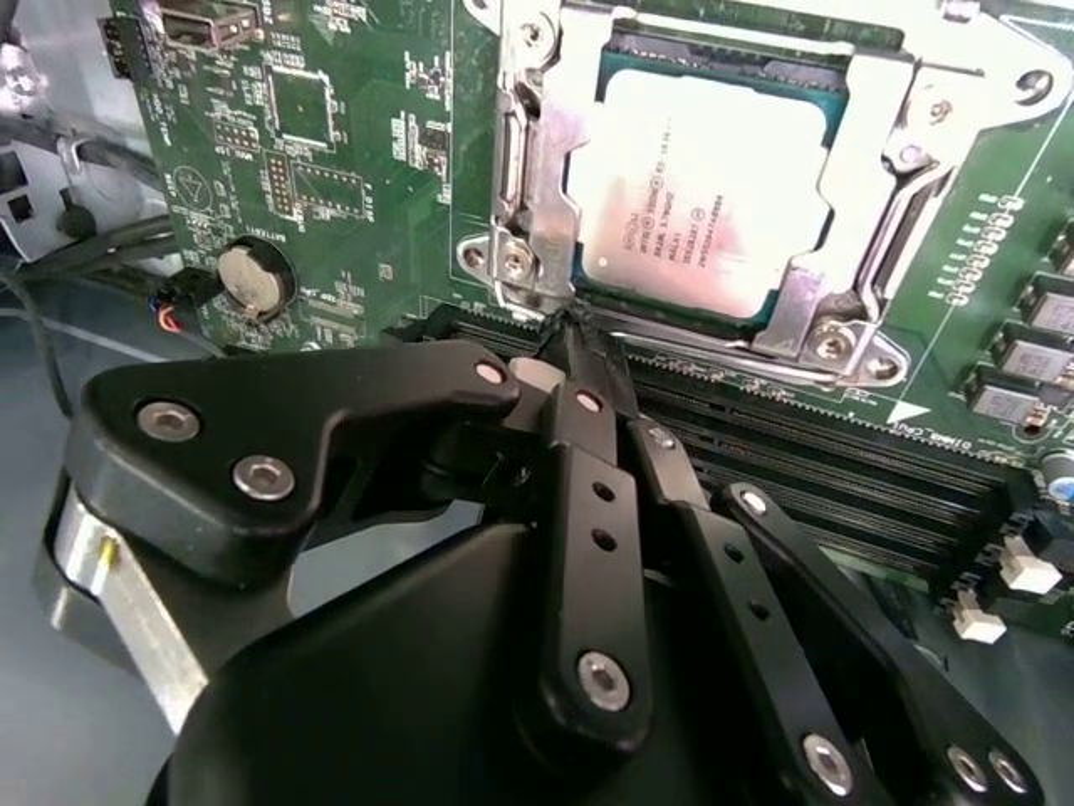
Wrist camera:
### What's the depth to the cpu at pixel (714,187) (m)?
0.124 m

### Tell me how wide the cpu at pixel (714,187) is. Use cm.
4.9 cm

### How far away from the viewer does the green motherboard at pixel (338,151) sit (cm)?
15.8 cm

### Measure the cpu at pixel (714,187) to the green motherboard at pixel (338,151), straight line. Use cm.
8.9 cm

